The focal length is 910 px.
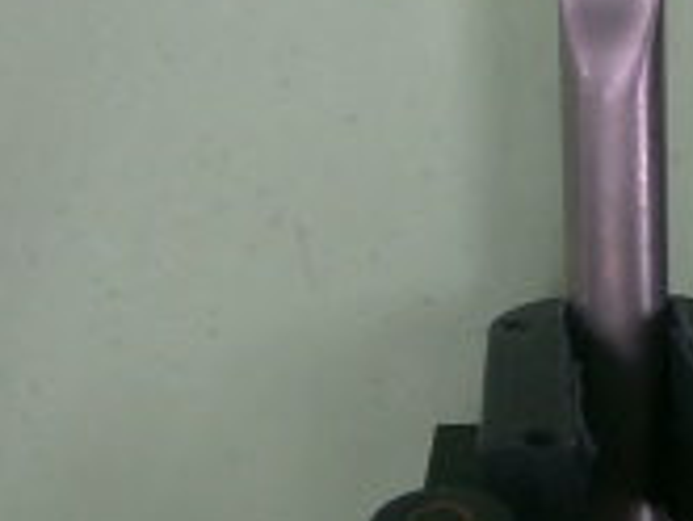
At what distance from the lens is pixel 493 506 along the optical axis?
0.070 meters

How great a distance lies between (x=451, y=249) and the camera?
11.6cm

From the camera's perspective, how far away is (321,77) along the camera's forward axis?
4.56 inches

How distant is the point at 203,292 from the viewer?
118mm

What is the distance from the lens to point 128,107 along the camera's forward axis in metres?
0.117

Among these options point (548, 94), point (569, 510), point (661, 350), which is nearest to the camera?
point (569, 510)

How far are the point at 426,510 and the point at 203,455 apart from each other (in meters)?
0.054

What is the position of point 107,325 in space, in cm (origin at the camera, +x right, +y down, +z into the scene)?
(-2.8, 0.8, 11.8)

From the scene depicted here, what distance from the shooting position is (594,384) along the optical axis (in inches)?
3.64

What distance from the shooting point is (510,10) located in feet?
0.376

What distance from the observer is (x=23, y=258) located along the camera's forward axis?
11.8 centimetres

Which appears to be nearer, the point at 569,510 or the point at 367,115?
the point at 569,510

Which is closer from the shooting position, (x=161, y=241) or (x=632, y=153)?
(x=632, y=153)

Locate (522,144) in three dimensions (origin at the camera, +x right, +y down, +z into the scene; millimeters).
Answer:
(23, -15, 115)

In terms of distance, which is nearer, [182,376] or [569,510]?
[569,510]

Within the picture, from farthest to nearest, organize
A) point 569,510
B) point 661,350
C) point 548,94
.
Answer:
point 548,94, point 661,350, point 569,510

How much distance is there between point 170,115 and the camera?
117 mm

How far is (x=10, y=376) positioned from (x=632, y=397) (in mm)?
74

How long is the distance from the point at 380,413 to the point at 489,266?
2.3 cm

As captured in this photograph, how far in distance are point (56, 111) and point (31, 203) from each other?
11 millimetres

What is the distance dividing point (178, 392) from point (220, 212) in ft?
0.075

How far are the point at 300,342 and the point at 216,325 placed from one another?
0.010 meters

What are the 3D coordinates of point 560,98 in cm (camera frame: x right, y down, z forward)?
(2.5, -1.9, 10.6)
